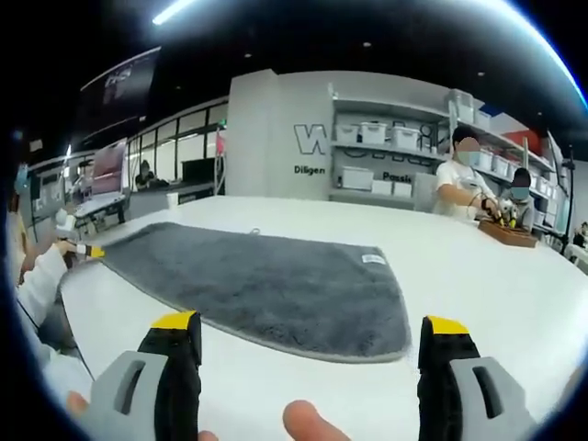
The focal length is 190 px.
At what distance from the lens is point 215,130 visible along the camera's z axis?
3.392m

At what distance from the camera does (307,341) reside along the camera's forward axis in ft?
0.645

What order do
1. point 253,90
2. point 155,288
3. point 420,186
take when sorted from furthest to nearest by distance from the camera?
point 253,90 > point 420,186 > point 155,288

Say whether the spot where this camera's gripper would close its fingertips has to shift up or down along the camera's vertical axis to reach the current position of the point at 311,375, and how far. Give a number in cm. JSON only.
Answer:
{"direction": "down", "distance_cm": 9.2}

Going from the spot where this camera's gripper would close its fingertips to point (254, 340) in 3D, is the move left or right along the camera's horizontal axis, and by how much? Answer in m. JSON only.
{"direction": "left", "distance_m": 0.070}

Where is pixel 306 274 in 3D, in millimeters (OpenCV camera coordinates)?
(4, 82, 343)

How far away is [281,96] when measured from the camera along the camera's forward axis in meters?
2.497

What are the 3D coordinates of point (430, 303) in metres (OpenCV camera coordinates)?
(0.207, 0.123, 0.253)

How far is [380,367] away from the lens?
158 mm

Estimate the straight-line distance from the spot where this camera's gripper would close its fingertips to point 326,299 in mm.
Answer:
155

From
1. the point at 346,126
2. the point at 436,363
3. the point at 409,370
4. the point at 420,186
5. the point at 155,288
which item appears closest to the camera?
the point at 436,363

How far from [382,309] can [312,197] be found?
2.684 metres

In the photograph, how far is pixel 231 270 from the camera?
33.6cm

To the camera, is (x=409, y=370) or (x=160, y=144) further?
(x=160, y=144)

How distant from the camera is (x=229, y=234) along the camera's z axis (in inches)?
20.60

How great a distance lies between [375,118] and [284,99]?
54.89 inches

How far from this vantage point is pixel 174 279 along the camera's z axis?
28.8cm

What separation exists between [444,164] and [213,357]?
5.042 feet

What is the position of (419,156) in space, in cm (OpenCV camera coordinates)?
(165.3, -103.7, 230.3)

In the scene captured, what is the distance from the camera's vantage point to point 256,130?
2.648 m

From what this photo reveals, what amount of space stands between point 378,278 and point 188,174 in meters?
4.161

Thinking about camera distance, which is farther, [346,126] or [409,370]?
[346,126]

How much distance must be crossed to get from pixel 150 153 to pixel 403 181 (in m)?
6.152

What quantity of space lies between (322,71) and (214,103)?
7.454 feet

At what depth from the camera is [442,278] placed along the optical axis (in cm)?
32.2

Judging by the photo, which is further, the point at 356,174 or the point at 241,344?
the point at 356,174

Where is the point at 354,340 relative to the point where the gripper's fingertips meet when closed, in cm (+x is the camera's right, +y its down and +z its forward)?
(4.7, 7.4, 6.7)
